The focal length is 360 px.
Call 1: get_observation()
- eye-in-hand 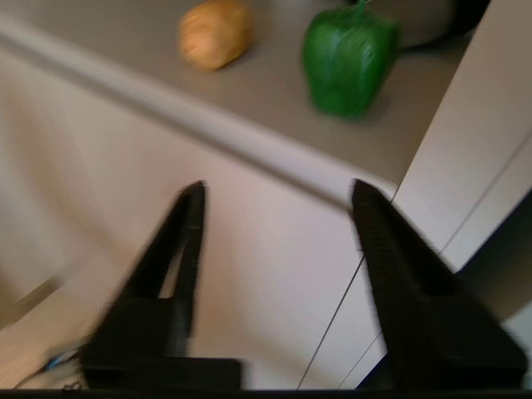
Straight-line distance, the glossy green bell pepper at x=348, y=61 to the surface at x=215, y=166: 180mm.
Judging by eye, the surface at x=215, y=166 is 391mm from the camera.
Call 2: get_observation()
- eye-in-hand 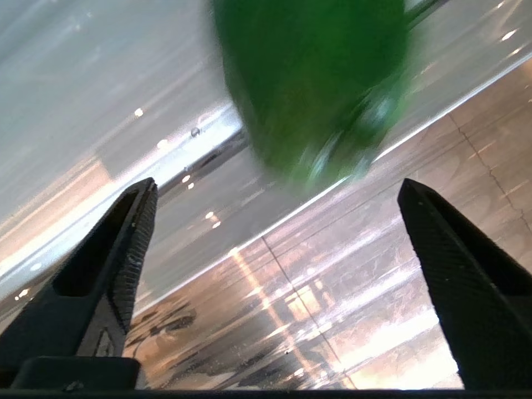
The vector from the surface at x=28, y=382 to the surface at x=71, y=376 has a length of 6mm.
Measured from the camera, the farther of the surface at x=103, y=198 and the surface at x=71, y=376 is the surface at x=103, y=198.
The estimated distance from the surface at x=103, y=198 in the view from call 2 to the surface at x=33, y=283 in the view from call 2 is 73mm.
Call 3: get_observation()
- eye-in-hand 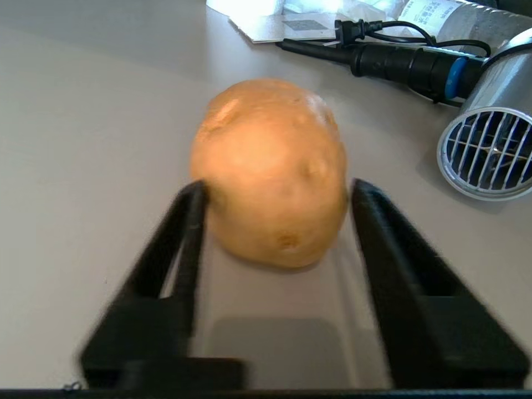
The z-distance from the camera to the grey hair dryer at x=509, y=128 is 178mm.
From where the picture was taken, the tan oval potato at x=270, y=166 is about 124mm away.
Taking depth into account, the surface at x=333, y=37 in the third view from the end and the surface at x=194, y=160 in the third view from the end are 203mm apart.
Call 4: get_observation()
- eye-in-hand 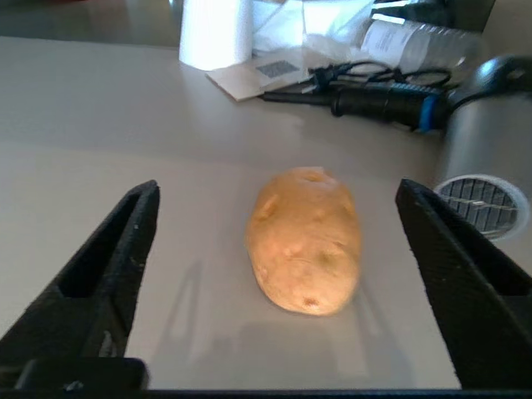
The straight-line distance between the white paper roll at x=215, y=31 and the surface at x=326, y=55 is 144mm.
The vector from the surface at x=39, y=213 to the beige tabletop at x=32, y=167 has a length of 64mm.
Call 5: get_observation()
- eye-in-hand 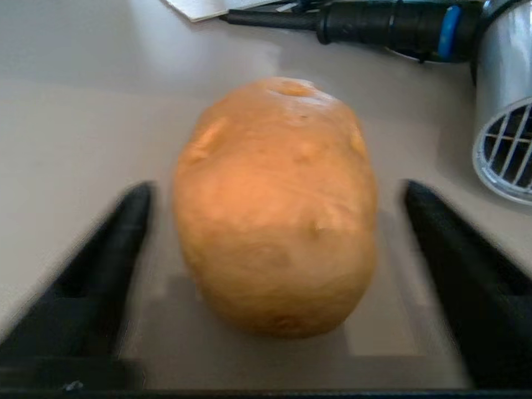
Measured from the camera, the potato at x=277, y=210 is 80mm away.
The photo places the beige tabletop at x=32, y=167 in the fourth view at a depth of 280mm.
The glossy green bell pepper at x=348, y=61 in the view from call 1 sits 273mm from the camera.
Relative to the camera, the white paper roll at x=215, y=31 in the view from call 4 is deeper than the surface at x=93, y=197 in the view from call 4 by 179mm.
